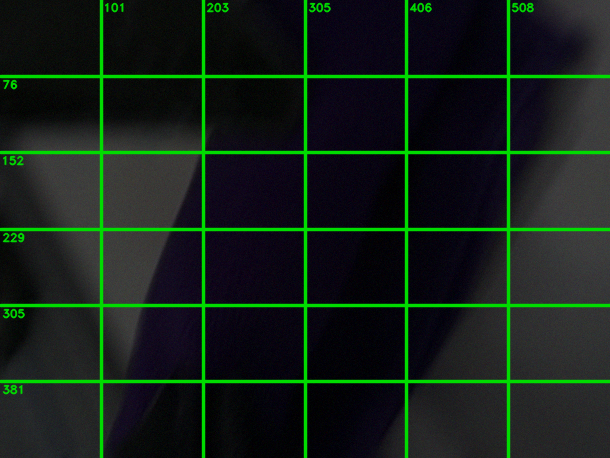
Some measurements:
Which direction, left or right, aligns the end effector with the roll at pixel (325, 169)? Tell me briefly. Right, that's it.
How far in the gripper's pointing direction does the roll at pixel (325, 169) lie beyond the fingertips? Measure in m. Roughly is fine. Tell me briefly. Close to 0.02 metres.
